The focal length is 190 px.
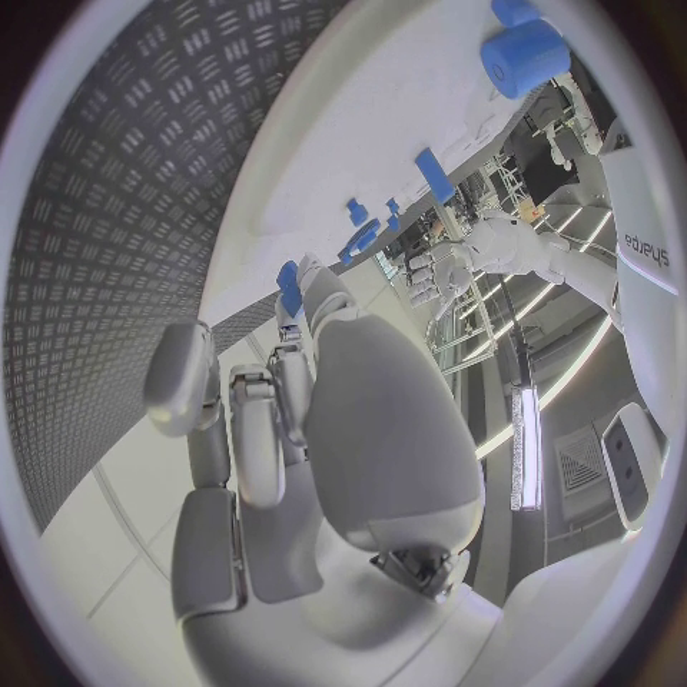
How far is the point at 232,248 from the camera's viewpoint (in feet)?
0.32

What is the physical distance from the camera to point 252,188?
6.8 centimetres

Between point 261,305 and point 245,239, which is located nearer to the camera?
point 245,239

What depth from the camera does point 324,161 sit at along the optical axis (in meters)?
0.07

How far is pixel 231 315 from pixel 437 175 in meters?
0.22

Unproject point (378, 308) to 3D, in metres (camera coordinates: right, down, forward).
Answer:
(0.313, -0.215, 1.441)

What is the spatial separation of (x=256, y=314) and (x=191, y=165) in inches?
9.04

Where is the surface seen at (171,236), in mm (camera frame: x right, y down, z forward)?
(-74, -38, 63)

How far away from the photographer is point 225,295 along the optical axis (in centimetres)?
14.0

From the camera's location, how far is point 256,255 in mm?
126

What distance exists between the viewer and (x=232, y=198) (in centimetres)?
7.3

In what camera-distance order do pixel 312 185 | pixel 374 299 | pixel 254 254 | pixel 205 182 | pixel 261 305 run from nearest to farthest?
pixel 205 182 → pixel 312 185 → pixel 254 254 → pixel 261 305 → pixel 374 299

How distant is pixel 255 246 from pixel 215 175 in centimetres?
5.6

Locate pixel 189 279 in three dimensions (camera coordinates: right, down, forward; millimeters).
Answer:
(-89, -31, 95)

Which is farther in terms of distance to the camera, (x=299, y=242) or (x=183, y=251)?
(x=299, y=242)

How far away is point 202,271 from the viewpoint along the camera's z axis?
0.10m

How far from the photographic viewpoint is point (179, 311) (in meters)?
0.11

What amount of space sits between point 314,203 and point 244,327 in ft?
0.71

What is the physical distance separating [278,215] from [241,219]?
0.02 m

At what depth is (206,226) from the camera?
2.99 inches

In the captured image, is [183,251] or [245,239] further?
[245,239]

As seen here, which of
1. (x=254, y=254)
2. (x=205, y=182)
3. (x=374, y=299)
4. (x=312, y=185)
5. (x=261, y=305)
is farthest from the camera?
(x=374, y=299)

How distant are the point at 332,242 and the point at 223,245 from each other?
15.6cm
